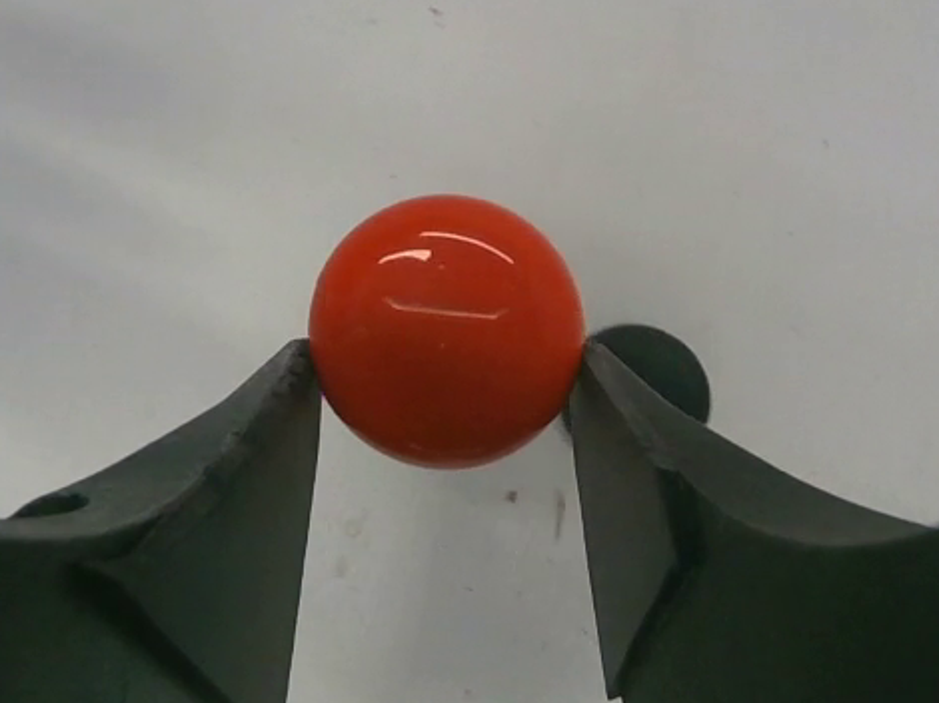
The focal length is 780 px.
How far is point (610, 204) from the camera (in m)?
0.295
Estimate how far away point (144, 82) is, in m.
0.342
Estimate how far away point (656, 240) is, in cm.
28.8
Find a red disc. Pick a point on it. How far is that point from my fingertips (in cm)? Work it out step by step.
Where the fingertips would meet: pixel (449, 361), depth ~ 14.9 cm
Red disc: pixel (446, 308), depth ~ 12.9 cm
Forward = object depth - fingertip depth = 12.9 - 14.9 = -2.0 cm
Right of the fingertips ~ 0.0 cm
Down from the fingertips ~ -1.1 cm
Distance = sqrt(forward**2 + right**2 + down**2) = sqrt((-2.0)**2 + 0.0**2 + (-1.1)**2) = 2.3 cm
